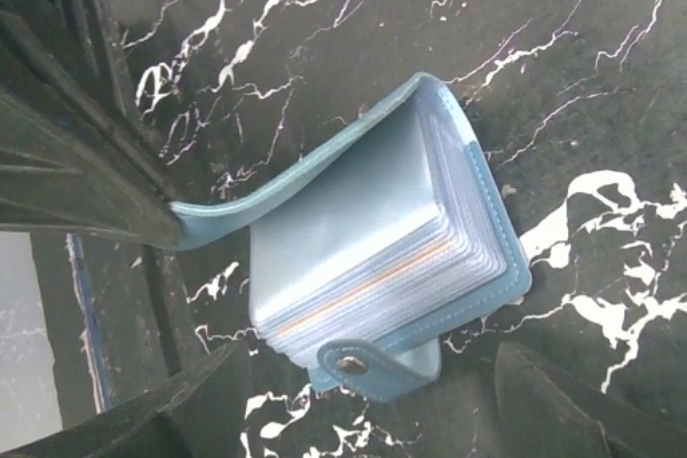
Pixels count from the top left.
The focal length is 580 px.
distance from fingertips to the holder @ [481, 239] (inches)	2
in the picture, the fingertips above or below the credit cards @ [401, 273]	below
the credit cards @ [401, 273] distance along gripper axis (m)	0.03
